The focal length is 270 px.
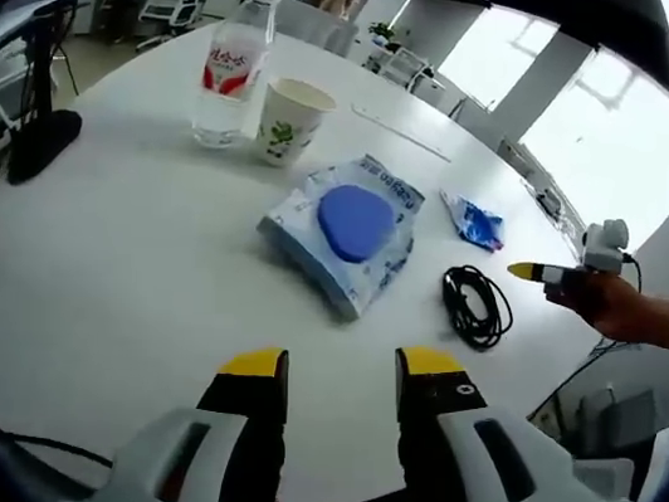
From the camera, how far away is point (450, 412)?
6.4cm

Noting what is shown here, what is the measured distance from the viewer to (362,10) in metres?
3.565

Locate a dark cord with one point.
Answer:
(71, 448)

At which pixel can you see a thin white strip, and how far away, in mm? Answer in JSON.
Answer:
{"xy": [398, 132], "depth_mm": 521}

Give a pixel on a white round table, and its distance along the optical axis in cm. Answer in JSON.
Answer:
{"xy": [120, 262], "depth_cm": 13.6}

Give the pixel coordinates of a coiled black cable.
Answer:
[475,305]

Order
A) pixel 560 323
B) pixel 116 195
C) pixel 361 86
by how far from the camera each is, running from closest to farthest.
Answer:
pixel 116 195 → pixel 560 323 → pixel 361 86

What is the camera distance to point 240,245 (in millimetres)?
193

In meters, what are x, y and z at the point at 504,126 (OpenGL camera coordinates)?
(2.026, 1.453, -2.428)

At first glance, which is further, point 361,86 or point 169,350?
point 361,86

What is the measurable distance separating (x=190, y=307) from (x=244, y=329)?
0.124ft

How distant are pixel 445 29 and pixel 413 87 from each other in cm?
218.9

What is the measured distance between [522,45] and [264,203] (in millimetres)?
4150

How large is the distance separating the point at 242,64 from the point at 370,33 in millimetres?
3754

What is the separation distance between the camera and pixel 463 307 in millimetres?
252

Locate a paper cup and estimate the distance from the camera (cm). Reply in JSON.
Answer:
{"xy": [284, 121], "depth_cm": 21.9}

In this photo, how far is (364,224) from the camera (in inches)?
10.11

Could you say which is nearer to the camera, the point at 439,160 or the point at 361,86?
the point at 439,160

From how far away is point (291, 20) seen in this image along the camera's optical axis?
75.9cm

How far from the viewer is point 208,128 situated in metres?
0.219

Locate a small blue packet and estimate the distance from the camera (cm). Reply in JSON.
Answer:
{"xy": [475, 224], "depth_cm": 41.2}

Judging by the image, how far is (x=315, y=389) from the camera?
0.514ft

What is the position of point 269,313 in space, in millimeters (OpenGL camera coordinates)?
(-44, -43, -174)
